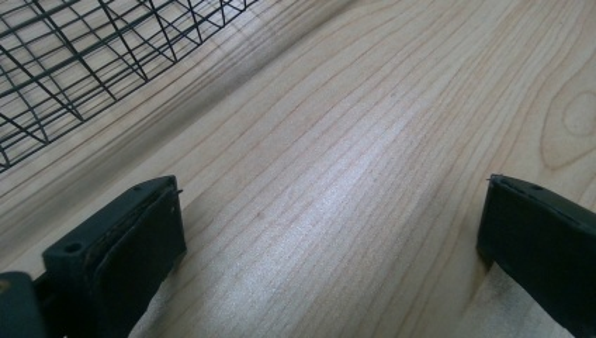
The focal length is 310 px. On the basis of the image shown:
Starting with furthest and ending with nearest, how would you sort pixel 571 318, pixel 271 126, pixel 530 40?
1. pixel 530 40
2. pixel 271 126
3. pixel 571 318

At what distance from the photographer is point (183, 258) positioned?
0.310ft

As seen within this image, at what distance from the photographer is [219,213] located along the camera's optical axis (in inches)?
3.96

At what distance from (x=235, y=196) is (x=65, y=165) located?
2.50 inches

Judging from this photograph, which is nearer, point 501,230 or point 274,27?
point 501,230

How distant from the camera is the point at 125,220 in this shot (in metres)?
0.062

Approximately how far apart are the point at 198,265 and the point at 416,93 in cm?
10.3

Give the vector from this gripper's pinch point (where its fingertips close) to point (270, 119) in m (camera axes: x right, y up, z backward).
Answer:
(-0.020, 0.027, -0.004)

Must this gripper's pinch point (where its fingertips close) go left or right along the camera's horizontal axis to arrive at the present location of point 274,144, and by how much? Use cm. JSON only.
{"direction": "left", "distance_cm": 1.8}

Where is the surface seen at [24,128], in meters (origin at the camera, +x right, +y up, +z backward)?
(-0.099, 0.015, -0.110)

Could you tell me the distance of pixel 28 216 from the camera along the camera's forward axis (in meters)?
0.100

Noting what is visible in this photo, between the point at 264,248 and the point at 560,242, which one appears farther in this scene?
the point at 264,248

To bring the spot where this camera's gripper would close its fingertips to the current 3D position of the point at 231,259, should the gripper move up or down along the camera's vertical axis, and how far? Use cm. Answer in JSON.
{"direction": "down", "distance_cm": 2.0}

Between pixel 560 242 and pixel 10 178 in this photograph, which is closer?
pixel 560 242

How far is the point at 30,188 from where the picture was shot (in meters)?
0.105

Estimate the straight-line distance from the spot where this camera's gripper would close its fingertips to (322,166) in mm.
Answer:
10

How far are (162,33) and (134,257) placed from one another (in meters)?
0.116

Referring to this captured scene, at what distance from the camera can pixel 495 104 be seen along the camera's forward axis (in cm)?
12.1

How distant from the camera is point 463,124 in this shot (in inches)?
4.60

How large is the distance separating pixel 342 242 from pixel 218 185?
4.6cm

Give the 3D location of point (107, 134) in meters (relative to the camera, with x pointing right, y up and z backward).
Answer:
(-0.072, 0.013, -0.115)

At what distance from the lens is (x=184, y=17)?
5.66 inches

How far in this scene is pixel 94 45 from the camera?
0.388ft

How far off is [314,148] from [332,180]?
14mm

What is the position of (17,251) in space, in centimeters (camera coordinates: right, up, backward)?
(-8.8, -2.6, -9.5)

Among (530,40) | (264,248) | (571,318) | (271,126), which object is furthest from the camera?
(530,40)
